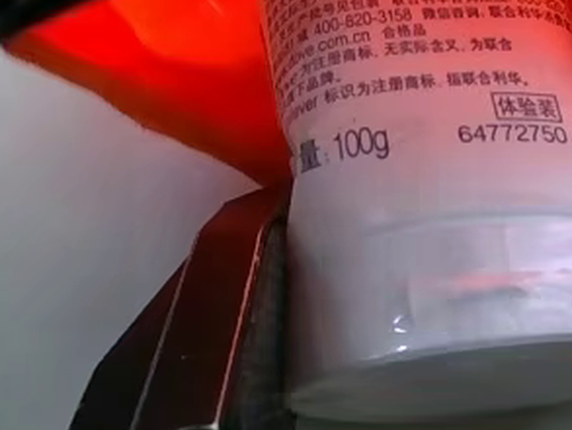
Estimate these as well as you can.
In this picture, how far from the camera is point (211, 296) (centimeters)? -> It's roughly 7.0cm from the lens.
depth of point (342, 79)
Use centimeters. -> Close to 8.0cm.
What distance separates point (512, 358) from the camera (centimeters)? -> It's 7.1cm away.
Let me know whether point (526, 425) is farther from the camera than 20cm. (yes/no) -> No.
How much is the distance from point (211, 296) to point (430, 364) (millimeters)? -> That's roughly 21mm.
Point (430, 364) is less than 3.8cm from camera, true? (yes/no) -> No.
